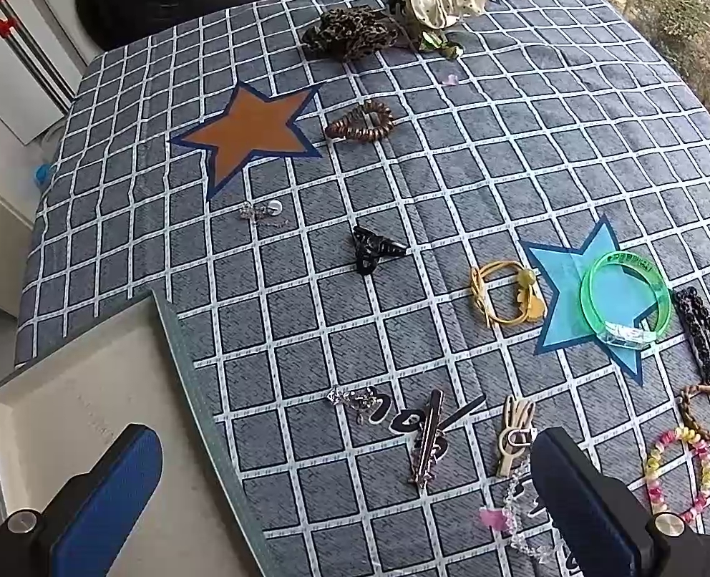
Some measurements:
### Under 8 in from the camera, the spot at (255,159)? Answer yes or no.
no

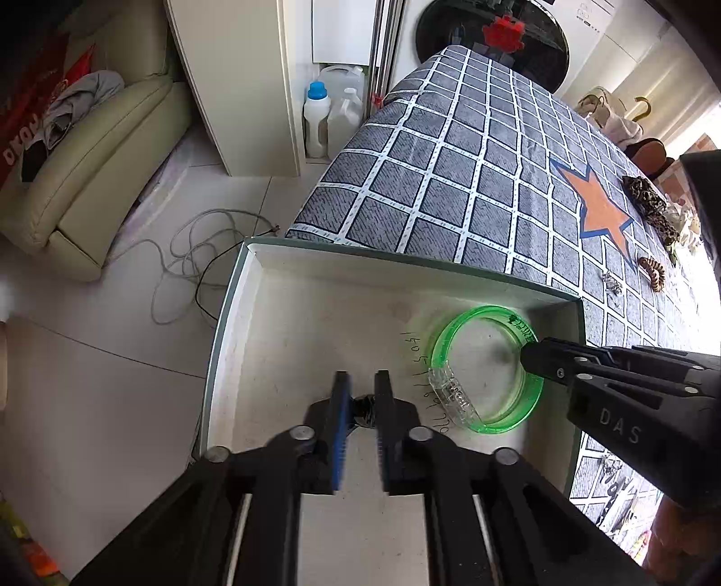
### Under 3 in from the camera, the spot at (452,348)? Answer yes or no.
no

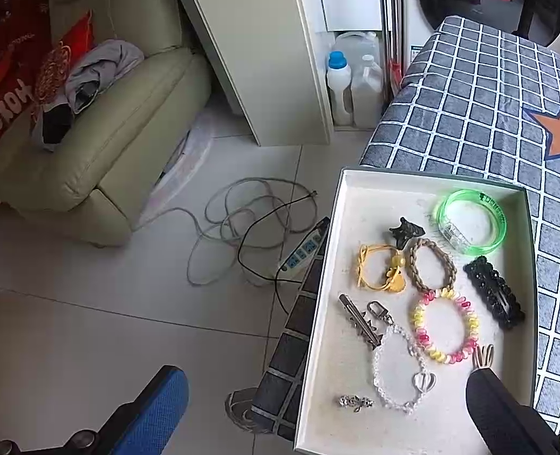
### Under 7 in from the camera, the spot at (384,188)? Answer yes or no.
no

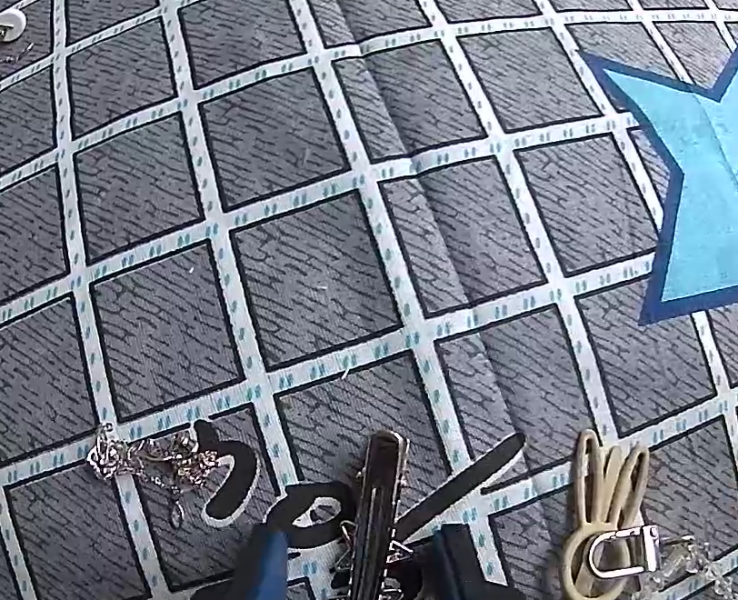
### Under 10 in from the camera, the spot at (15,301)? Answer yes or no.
yes

